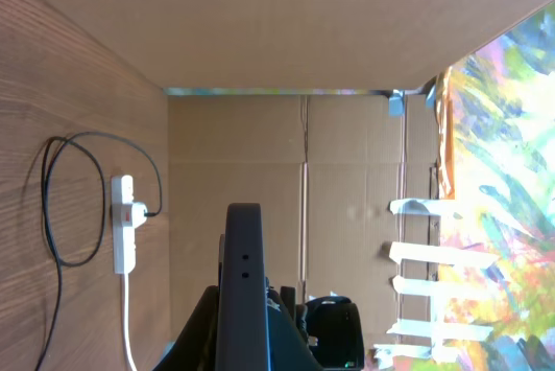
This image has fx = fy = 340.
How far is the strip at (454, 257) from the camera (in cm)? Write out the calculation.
Physical size ≈ 32.6 cm
Opposite edges: (389, 251), (494, 262)
Size in the image = √((494 - 389)² + (262 - 251)²) = 106 px
Depth = focal length · physical size / size in the image = 340 · 32.6 / 106 = 104.6 cm
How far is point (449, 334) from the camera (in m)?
1.07
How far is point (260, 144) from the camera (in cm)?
107.2
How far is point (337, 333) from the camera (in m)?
0.30
